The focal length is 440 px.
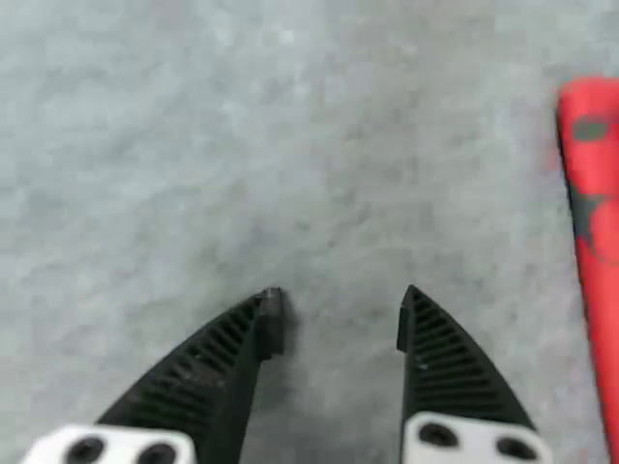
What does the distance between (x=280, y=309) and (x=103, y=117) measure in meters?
0.066

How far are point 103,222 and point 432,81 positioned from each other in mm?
103

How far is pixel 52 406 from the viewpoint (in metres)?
0.105

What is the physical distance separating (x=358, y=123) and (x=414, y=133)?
0.019 m

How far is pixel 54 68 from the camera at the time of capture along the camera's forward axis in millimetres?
108

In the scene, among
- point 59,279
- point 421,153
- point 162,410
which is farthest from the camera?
point 421,153

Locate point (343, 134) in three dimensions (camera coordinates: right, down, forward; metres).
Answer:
(0.013, -0.027, 0.128)

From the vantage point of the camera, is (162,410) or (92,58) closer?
(162,410)

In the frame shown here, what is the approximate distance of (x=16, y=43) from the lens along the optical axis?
0.349 feet

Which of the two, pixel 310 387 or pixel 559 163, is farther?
pixel 559 163

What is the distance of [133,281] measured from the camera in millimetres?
111

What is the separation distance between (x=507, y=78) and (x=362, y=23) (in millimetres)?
52

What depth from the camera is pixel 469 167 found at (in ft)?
0.457

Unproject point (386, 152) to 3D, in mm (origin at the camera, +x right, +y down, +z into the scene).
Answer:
(26, -23, 131)

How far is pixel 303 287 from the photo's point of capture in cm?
12.3

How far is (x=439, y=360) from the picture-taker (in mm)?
96

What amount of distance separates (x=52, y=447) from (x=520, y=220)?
0.139m

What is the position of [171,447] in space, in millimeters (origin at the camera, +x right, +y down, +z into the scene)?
(-21, 36, 73)

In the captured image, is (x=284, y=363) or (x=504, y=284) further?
(x=504, y=284)

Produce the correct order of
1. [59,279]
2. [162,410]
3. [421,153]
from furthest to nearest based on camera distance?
[421,153] > [59,279] > [162,410]

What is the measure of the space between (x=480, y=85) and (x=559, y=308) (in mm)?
78

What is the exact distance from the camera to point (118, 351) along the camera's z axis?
11.0 centimetres

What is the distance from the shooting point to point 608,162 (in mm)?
139
